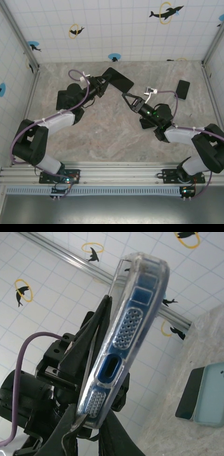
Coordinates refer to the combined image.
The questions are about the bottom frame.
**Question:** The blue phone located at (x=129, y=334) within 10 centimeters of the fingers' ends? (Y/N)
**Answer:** Y

